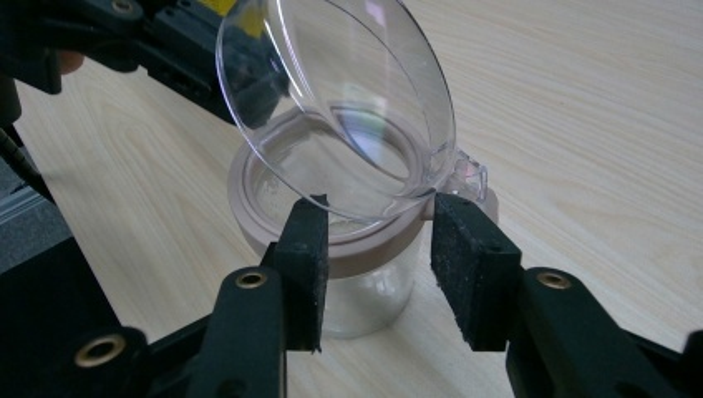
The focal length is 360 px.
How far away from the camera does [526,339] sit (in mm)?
71

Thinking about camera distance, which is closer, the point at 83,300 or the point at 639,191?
the point at 639,191

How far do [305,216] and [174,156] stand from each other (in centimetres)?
23.6

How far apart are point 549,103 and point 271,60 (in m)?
0.264

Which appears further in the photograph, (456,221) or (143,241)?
(143,241)

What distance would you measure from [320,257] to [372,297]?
3.62 inches

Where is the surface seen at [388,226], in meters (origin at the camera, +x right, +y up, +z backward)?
(0.011, -0.008, -0.102)

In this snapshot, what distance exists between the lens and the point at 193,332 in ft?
0.219

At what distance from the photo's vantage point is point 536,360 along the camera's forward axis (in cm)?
6.8

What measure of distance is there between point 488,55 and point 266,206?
0.951 ft

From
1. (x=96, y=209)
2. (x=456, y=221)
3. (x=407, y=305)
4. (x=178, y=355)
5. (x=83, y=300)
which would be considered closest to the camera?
(x=178, y=355)

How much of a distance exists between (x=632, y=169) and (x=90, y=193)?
38.9 cm

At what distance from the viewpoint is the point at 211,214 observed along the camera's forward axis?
0.810ft

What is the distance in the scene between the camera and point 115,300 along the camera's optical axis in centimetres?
21.4

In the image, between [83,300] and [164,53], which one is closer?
[164,53]

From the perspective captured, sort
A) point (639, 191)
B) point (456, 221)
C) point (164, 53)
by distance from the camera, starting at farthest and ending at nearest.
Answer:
point (639, 191), point (164, 53), point (456, 221)

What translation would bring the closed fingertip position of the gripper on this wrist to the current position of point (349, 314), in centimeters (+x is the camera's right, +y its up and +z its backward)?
(-1.0, -4.9, -5.9)

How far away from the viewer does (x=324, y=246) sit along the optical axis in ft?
0.274

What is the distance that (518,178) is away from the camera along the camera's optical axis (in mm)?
248

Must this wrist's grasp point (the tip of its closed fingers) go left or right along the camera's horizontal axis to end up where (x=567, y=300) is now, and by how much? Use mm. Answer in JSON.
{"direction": "right", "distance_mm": 30}

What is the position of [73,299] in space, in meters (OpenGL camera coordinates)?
(-0.228, -0.083, -0.294)

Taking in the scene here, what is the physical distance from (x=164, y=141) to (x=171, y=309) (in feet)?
0.491

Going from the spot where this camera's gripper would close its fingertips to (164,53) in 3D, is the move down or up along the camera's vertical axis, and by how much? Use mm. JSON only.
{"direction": "up", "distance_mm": 50}

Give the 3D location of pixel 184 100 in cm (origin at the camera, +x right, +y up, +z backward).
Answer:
(-15.2, 9.0, -32.7)

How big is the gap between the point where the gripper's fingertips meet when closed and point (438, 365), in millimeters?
109

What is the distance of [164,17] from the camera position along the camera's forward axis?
10.3 cm

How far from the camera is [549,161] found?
0.836 feet
